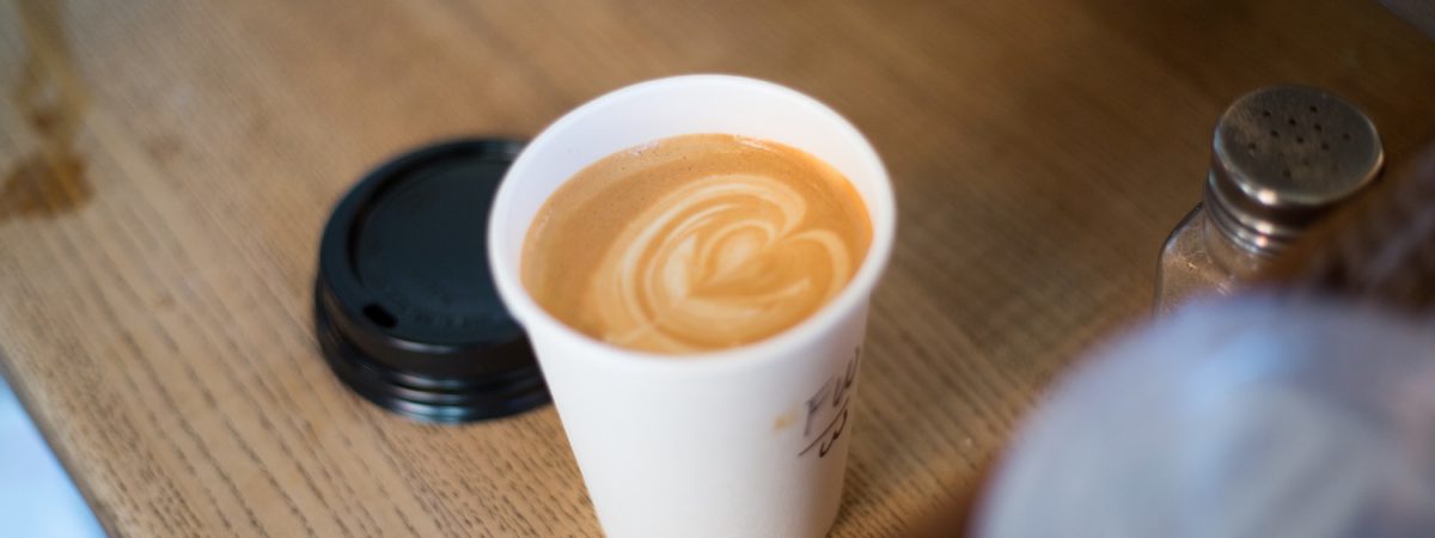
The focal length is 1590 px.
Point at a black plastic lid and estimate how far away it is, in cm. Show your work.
Pixel: (423, 288)
Edge pixels: (407, 153), (440, 421)
Size in the image = sqrt((440 - 407)^2 + (421 - 153)^2) = 270 px
Physical size ≈ 7.3 cm
Depth = focal length * physical size / size in the image = 1590 * 7.3 / 270 = 43.0 cm
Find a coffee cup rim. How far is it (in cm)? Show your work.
Pixel: (720, 356)
Edge pixels: (488, 250), (896, 227)
Size in the image = sqrt((896 - 488)^2 + (250 - 227)^2) = 409 px
Physical size ≈ 8.1 cm
Depth = focal length * physical size / size in the image = 1590 * 8.1 / 409 = 31.5 cm
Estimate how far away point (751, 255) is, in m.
0.362
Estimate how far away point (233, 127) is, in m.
0.515
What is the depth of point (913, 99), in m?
0.504
